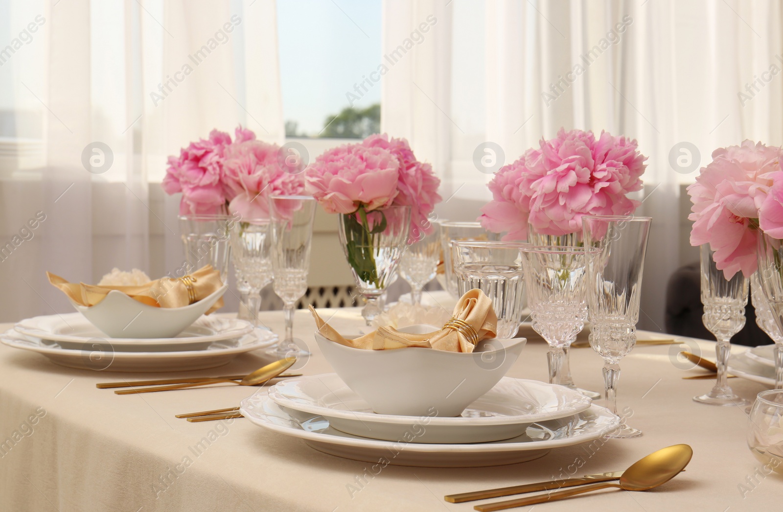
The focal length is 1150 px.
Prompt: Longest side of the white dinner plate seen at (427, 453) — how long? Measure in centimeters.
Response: 26.4 centimetres.

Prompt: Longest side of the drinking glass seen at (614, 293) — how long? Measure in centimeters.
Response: 17.3 centimetres.

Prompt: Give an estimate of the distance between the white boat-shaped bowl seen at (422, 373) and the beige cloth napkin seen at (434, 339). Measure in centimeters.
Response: 4.8 centimetres.

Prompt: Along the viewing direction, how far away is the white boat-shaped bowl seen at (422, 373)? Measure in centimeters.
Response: 80.8 centimetres.

